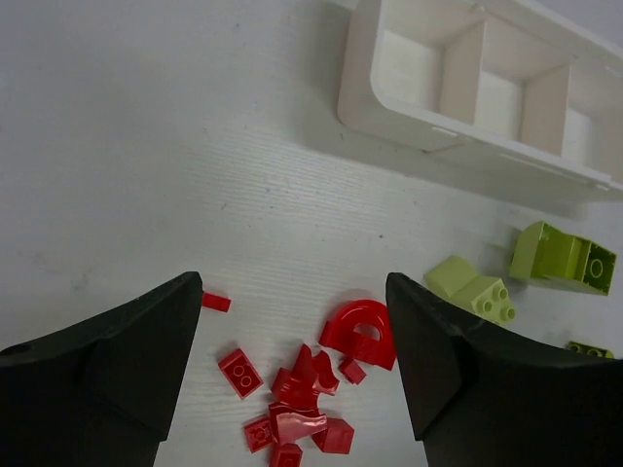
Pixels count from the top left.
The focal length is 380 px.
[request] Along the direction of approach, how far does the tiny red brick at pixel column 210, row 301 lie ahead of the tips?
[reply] 26 millimeters
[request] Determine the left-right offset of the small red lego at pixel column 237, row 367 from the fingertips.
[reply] left 38 millimeters
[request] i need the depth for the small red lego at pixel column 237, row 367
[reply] 219 millimeters
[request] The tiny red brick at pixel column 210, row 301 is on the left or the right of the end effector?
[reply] left
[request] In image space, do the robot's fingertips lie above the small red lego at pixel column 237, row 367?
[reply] yes
